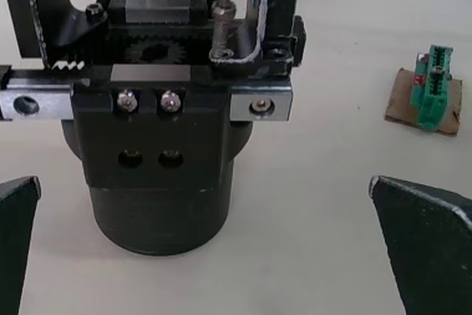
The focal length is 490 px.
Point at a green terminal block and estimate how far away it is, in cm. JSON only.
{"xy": [432, 70], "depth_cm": 20.3}
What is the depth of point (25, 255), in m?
0.095
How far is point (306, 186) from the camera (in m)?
0.175
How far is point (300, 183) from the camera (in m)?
0.177
